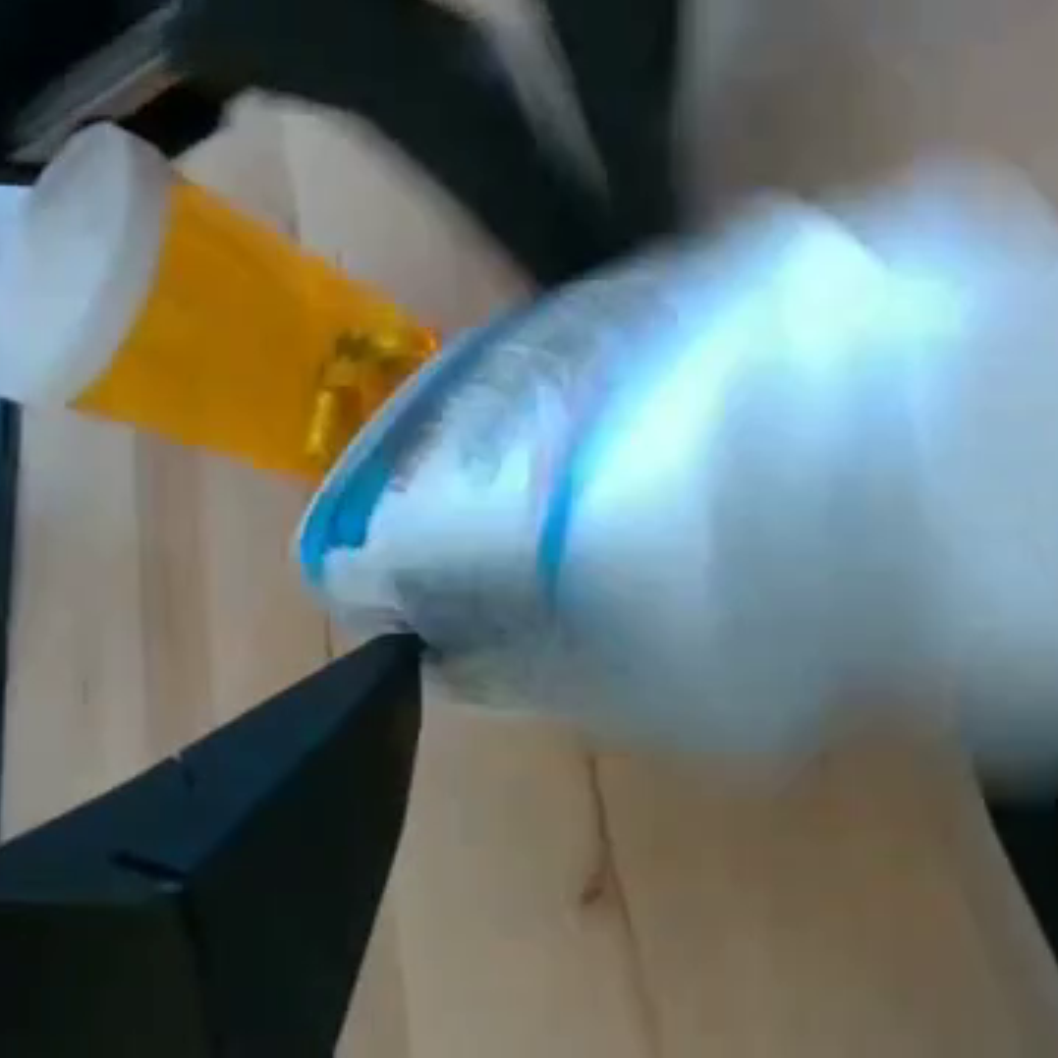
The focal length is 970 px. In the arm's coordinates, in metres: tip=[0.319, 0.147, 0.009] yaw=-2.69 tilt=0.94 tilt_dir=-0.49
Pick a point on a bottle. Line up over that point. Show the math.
Bottle: at (752, 502)
Spot straight below the gripper: (729, 698)
Error right in the image ≈ 0.024 m
Error up in the image ≈ 0.007 m
Image right, in the arm's axes = (cos(yaw), sin(yaw)) = (cos(-2.69), sin(-2.69)) = (-0.900, -0.436)
Image up, in the arm's axes = (-sin(yaw), cos(yaw)) = (0.436, -0.900)
Move = error right × image right + error up × image up = 0.024 × (-0.900, -0.436) + 0.007 × (0.436, -0.900) = (-0.019, -0.017) m
Goal = tip + move = (0.319, 0.147) + (-0.019, -0.017) = (0.300, 0.130) m
Distance to move = √((-0.019)² + (-0.017)²) = 0.025 m
Lined up before moving (within 0.02 m)? 0.025 ≥ 0.02, so no
